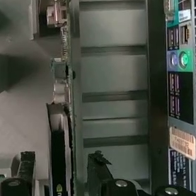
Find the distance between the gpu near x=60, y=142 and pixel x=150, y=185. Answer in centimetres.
12 centimetres
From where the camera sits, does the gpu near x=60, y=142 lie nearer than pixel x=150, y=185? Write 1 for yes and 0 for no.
1
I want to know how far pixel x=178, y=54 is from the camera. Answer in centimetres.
22 centimetres
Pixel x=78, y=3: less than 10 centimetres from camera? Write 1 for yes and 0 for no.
0
